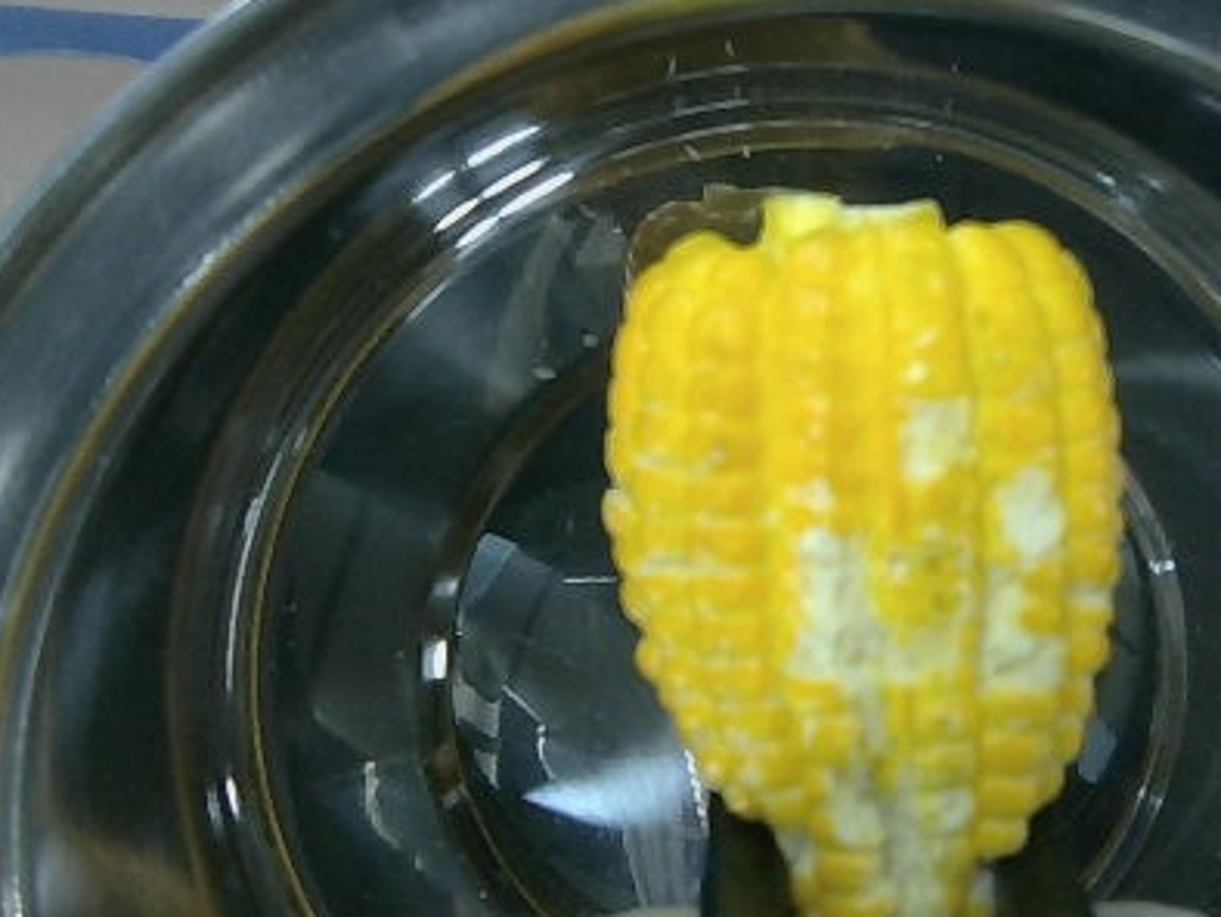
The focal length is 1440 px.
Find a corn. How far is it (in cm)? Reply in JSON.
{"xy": [869, 518], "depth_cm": 12.6}
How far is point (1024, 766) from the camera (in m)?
0.13
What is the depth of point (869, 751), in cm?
12.8
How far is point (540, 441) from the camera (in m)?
0.24
